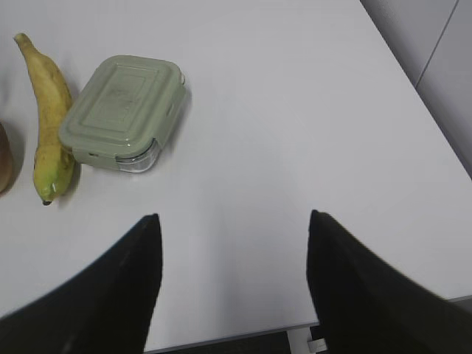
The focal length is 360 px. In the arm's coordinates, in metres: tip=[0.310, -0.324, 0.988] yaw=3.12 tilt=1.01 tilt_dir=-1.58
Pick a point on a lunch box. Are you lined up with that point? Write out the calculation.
Lunch box: at (122, 110)
Going straight down, the gripper lands at: (235, 339)
Gap right in the image ~ -0.115 m
Gap up in the image ~ 0.211 m
Image right, in the arm's axes = (cos(yaw), sin(yaw)) = (cos(3.12), sin(3.12)) = (-1.000, 0.022)
Image up, in the arm's axes = (-sin(yaw), cos(yaw)) = (-0.022, -1.000)
Move = gap right * image right + gap up * image up = -0.115 * (-1.000, 0.022) + 0.211 * (-0.022, -1.000) = (0.110, -0.214) m
Goal = tip + move = (0.310, -0.324) + (0.110, -0.214) = (0.420, -0.538) m
Distance to move = sqrt(0.110**2 + (-0.214)**2) = 0.241 m
Lined up (within 0.02 m)? 0.241 >= 0.02, so no
